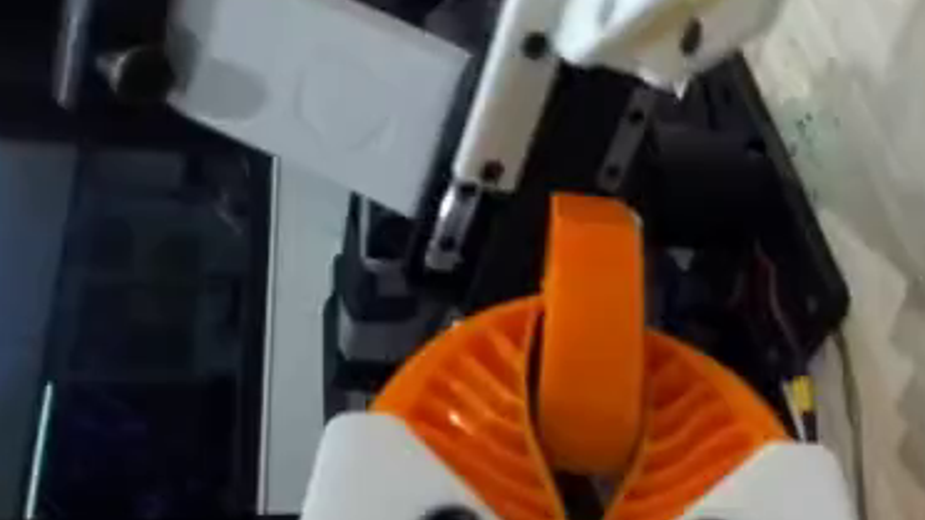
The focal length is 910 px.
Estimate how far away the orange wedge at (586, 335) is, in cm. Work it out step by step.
True span ~ 2.0 cm
Opposite edges: (541, 333), (643, 338)
Apparent span = sqrt((643 - 541)**2 + (338 - 333)**2) = 102 px
Depth = focal length * true span / apparent span = 910 * 2.0 / 102 = 17.8 cm
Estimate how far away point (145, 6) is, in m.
0.27
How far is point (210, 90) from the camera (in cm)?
28.3
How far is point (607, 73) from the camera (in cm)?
26.2
